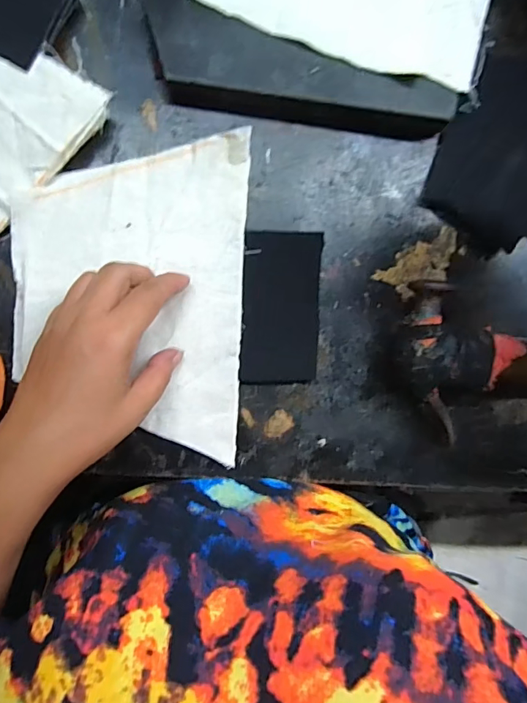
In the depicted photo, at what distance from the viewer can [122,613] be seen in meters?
0.203

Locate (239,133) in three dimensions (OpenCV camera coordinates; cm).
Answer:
(-2.0, -14.4, 31.8)

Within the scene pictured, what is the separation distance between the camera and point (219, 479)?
1.095 feet

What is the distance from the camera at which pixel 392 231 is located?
365 millimetres

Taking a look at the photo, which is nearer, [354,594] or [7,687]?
[7,687]

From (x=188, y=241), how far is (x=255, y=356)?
0.095 metres

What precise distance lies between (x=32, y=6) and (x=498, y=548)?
72.9cm

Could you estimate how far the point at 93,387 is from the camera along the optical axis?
0.247 m

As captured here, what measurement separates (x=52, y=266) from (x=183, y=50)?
166mm

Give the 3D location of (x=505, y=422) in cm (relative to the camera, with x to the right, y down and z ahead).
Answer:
(17.6, 5.6, 38.5)

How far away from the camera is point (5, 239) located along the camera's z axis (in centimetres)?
30.4

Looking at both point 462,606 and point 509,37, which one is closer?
point 462,606

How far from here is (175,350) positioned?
0.317 meters

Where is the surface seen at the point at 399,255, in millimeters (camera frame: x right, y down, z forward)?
(94, -69, 366)

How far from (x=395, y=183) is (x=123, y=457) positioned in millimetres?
281

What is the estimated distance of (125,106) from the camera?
0.324 meters

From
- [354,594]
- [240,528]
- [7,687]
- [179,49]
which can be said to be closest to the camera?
[7,687]

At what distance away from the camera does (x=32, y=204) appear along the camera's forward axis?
0.987 feet

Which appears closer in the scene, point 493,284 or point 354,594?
point 354,594

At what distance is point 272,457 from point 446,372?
0.430 ft

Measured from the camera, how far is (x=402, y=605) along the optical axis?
0.215 m

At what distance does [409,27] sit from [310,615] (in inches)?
14.17

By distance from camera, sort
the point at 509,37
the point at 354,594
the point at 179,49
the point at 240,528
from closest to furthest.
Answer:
1. the point at 354,594
2. the point at 240,528
3. the point at 179,49
4. the point at 509,37
